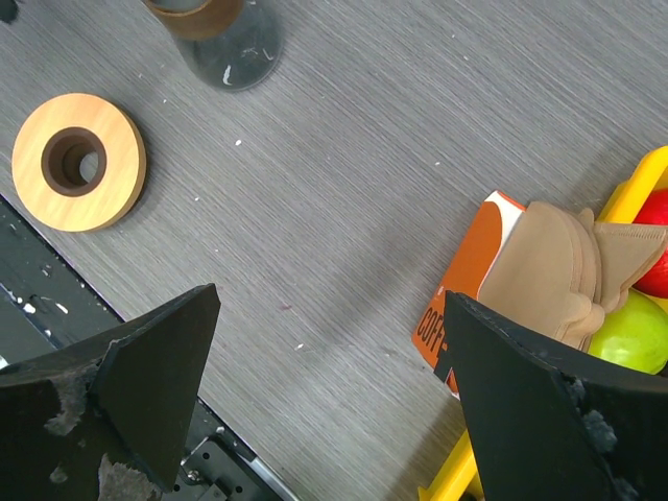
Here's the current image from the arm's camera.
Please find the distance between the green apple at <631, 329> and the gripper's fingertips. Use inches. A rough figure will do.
About 9 inches straight-line.

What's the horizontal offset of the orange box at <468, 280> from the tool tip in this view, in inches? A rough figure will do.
4 inches to the right, approximately.

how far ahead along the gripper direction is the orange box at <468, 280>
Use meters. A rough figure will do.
Roughly 0.08 meters ahead of the tips.

